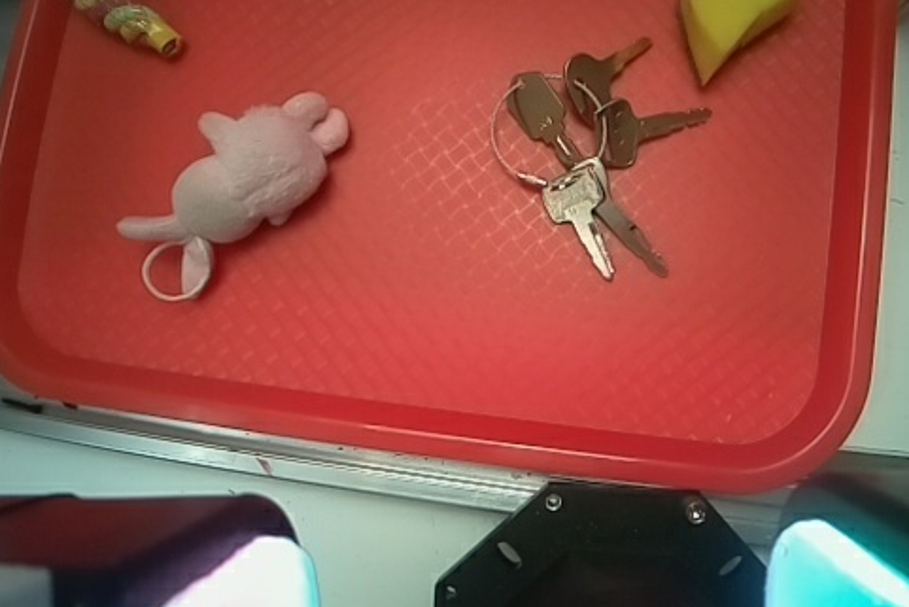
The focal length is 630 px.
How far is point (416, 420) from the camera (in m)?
0.273
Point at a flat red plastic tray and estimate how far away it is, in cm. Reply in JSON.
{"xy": [441, 360], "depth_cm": 28.1}
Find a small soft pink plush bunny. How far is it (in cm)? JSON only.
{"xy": [242, 180], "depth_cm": 25.4}
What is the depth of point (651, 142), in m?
0.284
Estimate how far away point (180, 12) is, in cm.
29.3
